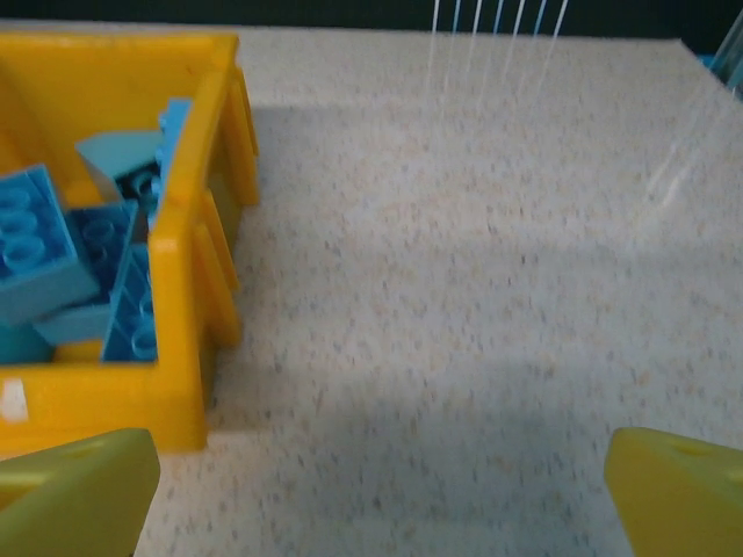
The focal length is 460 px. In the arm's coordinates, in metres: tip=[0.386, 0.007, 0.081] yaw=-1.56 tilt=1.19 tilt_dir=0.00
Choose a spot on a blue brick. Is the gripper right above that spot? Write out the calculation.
Blue brick: pixel (44, 272)
Going straight down, the gripper lands at: (371, 538)
Offset right in the image ≈ -0.116 m
Offset up in the image ≈ 0.071 m
Image right, in the arm's axes = (cos(yaw), sin(yaw)) = (cos(-1.56), sin(-1.56)) = (0.011, -1.000)
Image up, in the arm's axes = (-sin(yaw), cos(yaw)) = (1.000, 0.011)
Move = offset right × image right + offset up × image up = -0.116 × (0.011, -1.000) + 0.071 × (1.000, 0.011) = (0.070, 0.117) m
Goal = tip + move = (0.386, 0.007) + (0.070, 0.117) = (0.456, 0.124) m
Length of the move = √(0.070² + 0.117²) = 0.136 m
Lined up (within 0.02 m)? 0.136 ≥ 0.02, so no
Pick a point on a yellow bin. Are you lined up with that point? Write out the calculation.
Yellow bin: pixel (71, 87)
Going straight down, the gripper lands at: (371, 538)
Offset right in the image ≈ -0.147 m
Offset up in the image ≈ 0.179 m
Image right, in the arm's axes = (cos(yaw), sin(yaw)) = (cos(-1.56), sin(-1.56)) = (0.011, -1.000)
Image up, in the arm's axes = (-sin(yaw), cos(yaw)) = (1.000, 0.011)
Move = offset right × image right + offset up × image up = -0.147 × (0.011, -1.000) + 0.179 × (1.000, 0.011) = (0.177, 0.149) m
Goal = tip + move = (0.386, 0.007) + (0.177, 0.149) = (0.563, 0.156) m
Length of the move = √(0.177² + 0.149²) = 0.231 m
Lined up (within 0.02 m)? 0.231 ≥ 0.02, so no
